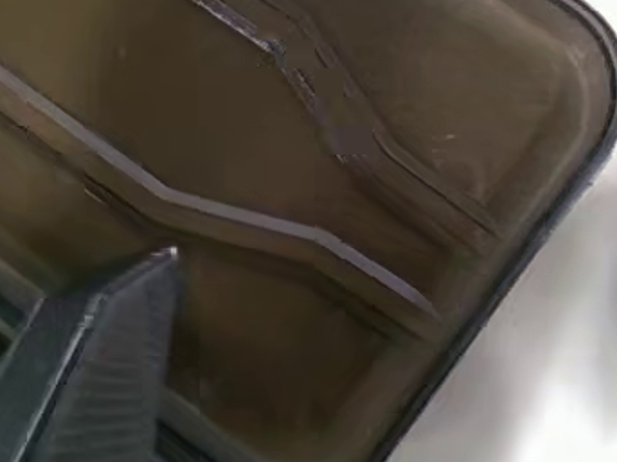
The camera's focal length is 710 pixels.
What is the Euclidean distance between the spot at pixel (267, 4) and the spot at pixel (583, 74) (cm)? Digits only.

4.8

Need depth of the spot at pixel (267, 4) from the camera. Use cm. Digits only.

10.6

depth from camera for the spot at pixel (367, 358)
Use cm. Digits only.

10.5

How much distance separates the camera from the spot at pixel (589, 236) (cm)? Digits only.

10.4

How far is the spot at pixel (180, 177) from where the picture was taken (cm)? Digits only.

10.7

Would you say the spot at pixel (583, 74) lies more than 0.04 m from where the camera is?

Yes

